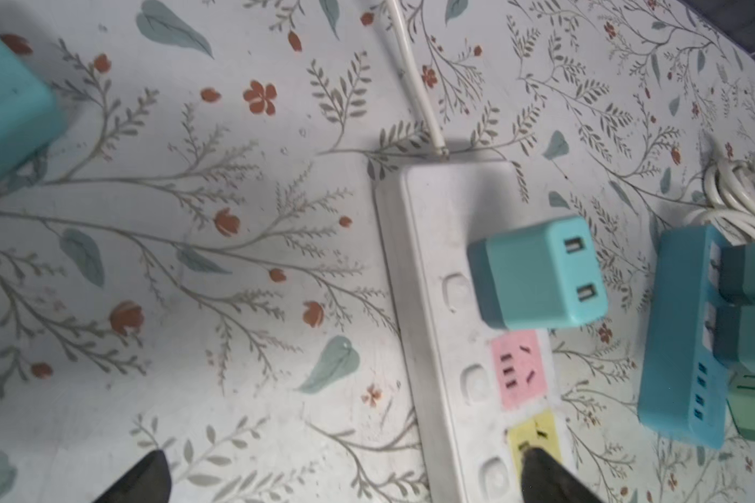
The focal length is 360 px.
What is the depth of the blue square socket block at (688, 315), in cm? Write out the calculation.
Real span ≈ 15.7 cm
Edge pixels: (679, 440), (695, 226)
Span in pixels = √((695 - 679)² + (440 - 226)²) = 215 px
Distance from the camera = focal length × real span / span in pixels = 360 × 15.7 / 215 = 26.3 cm
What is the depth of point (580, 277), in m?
0.143
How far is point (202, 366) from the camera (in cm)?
15.2
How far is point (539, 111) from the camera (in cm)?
26.5
